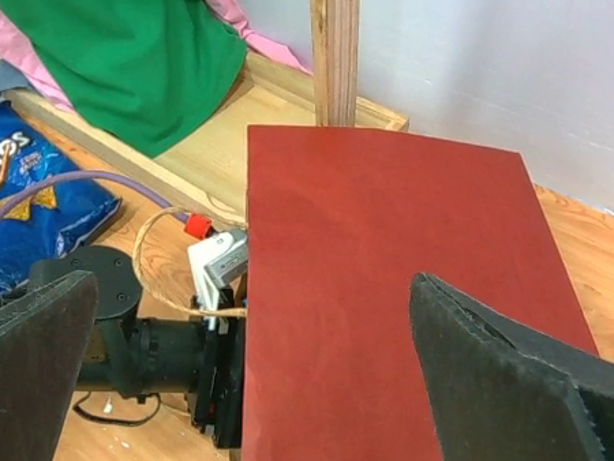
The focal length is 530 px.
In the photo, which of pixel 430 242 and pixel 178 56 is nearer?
pixel 430 242

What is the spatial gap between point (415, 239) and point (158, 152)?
0.40 m

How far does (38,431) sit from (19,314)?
0.091 ft

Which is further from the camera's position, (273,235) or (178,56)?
(178,56)

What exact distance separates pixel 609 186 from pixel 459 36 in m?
0.23

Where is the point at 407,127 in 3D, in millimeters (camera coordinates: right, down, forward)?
(119, -124, 642)

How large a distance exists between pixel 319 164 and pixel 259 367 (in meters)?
0.18

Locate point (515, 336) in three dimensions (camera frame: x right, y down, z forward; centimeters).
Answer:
(3.8, 1.9, 9.9)

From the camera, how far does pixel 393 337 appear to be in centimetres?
36.6

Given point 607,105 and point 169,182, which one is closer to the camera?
point 607,105

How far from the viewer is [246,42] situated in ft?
2.37

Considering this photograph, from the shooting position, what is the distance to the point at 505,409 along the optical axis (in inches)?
3.68

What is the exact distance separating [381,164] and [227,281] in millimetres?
169

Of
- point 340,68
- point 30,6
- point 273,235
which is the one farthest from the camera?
point 30,6

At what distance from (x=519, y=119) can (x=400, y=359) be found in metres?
0.35

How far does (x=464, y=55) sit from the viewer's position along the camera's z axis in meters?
0.57

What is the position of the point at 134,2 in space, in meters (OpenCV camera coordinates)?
(-0.216, -0.287, 0.642)

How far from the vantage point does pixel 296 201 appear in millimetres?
420

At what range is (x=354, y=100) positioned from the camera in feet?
1.69

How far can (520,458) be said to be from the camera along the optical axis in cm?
8.8

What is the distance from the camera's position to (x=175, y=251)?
60.5 cm

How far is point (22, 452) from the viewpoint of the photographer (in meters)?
0.10

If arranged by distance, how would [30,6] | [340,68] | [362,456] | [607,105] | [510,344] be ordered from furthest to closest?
[30,6] → [607,105] → [340,68] → [362,456] → [510,344]
